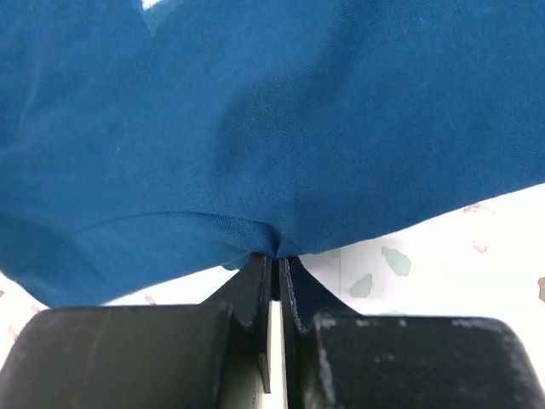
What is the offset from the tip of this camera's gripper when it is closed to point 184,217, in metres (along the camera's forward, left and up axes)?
(0.007, 0.043, 0.014)

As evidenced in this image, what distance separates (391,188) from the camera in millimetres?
130

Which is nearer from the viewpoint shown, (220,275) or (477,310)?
(477,310)

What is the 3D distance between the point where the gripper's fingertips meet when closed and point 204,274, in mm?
52

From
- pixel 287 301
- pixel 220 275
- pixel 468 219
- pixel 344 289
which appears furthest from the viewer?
pixel 220 275

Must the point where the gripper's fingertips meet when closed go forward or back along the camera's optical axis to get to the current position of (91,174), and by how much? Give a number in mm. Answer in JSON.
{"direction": "forward", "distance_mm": 22}

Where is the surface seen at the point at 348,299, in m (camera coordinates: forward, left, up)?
(0.156, -0.032, -0.042)

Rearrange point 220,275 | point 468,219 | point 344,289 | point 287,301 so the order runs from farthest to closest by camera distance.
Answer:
1. point 220,275
2. point 344,289
3. point 468,219
4. point 287,301

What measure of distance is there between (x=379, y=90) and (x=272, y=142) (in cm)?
4.6

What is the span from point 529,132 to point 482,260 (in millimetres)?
51

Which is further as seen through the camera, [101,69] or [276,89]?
[101,69]

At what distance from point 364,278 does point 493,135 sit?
76mm

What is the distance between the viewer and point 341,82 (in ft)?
0.419

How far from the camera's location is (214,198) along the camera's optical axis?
149 millimetres

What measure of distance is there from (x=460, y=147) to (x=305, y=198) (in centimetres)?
6.0

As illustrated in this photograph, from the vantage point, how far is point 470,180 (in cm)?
12.2

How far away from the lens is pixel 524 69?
0.109 m

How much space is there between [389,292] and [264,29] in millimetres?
123

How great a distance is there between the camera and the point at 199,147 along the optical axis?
0.148 metres

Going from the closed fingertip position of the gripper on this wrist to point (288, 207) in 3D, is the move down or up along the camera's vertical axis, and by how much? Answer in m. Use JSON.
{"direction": "up", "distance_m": 0.019}

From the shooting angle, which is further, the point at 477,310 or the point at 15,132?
the point at 15,132

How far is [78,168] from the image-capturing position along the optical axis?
0.173 metres

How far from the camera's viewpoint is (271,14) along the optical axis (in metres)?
0.130

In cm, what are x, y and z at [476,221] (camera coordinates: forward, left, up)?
(13.0, -7.7, -0.5)

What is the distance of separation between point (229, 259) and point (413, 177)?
0.089 metres

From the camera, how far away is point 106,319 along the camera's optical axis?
1.30 inches

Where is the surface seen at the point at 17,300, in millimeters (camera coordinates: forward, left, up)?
(244, 193, -67)
